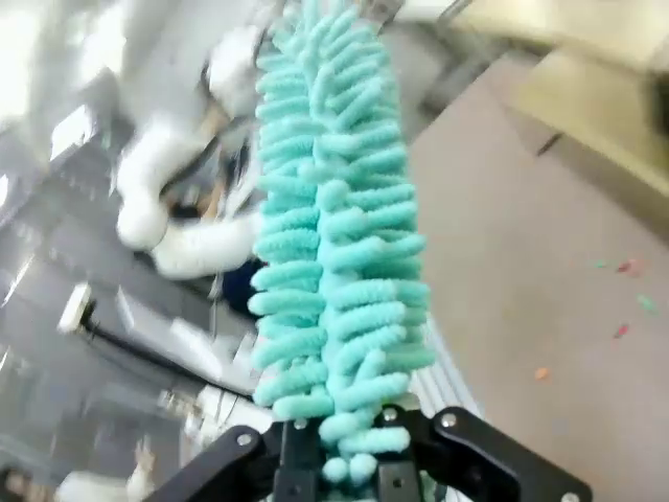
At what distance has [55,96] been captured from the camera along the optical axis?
2.356m

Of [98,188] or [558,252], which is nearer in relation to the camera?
[558,252]

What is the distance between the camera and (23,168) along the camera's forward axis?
104.46 inches

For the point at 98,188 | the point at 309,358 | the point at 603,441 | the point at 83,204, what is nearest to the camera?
the point at 309,358

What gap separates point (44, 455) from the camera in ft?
5.959

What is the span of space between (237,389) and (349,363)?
540 millimetres

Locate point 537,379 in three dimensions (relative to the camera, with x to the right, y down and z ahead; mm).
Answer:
(306, 182, 493)

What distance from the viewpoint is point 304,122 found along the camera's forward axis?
5.80 inches

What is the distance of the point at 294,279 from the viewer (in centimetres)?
13.8

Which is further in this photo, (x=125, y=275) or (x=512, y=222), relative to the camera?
(x=125, y=275)

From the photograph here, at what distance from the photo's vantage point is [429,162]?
95.5 cm

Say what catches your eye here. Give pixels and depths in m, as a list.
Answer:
- duster (335, 261): 0.131 m

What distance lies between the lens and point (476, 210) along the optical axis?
0.755 meters

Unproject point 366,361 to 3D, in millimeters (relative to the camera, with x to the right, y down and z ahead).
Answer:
(10, 34, 121)

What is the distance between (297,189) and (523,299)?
21.83 inches

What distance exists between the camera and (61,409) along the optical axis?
2130mm

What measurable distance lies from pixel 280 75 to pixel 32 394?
121.50 inches

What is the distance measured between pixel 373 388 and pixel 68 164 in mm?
4476
